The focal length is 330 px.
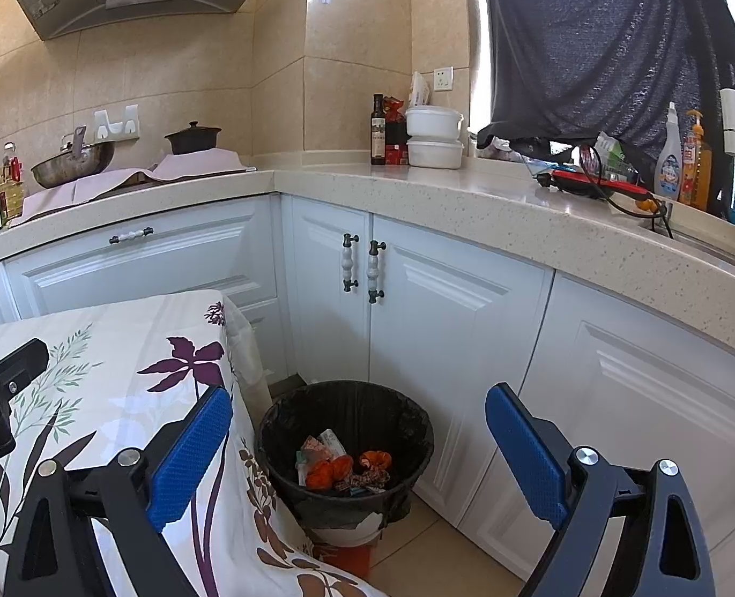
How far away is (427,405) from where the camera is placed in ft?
1.985

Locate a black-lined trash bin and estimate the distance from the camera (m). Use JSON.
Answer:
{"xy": [272, 434], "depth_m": 0.507}

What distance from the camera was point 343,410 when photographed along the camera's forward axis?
613 millimetres

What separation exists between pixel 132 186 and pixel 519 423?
922mm

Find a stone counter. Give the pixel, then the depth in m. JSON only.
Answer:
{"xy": [465, 193], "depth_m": 0.383}

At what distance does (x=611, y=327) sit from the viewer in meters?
0.298

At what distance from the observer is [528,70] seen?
0.763 m

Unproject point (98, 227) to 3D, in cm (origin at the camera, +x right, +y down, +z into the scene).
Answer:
(-64.6, -17.1, 58.9)

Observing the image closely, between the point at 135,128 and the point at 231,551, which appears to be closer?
the point at 231,551

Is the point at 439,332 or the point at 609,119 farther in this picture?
the point at 609,119

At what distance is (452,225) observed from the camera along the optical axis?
0.418 meters

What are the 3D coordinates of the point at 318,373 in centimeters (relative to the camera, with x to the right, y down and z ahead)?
(-14.9, 22.9, 99.0)

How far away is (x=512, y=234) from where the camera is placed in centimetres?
34.7

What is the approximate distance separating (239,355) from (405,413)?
0.334 m

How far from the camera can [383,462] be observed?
566 millimetres

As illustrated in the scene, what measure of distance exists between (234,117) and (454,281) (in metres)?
1.230

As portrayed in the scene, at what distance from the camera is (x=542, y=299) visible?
37.1cm

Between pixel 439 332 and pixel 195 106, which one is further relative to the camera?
pixel 195 106

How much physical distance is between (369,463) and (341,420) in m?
0.102
